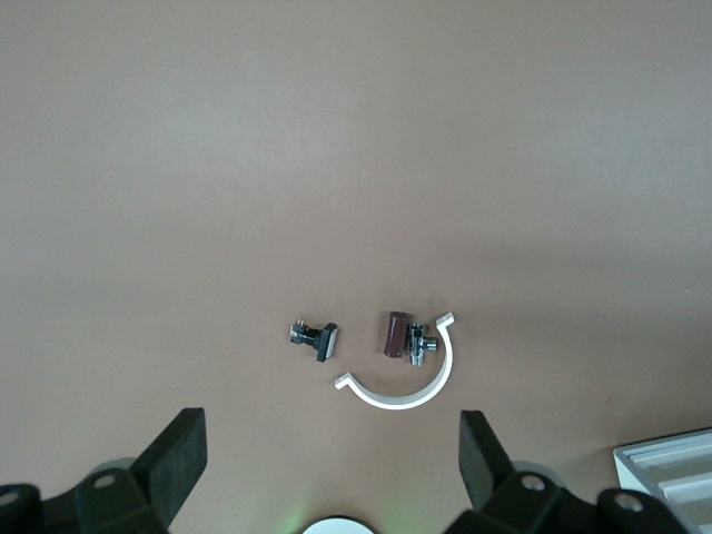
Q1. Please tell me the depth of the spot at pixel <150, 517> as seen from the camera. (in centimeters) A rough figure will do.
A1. ~9 cm

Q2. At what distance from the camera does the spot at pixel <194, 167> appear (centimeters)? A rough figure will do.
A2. ~60 cm

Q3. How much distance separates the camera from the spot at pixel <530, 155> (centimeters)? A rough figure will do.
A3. ~57 cm

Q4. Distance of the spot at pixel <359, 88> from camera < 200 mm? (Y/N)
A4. N

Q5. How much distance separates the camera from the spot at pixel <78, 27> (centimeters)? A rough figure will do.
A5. ~58 cm

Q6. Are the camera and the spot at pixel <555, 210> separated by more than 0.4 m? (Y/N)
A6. Y

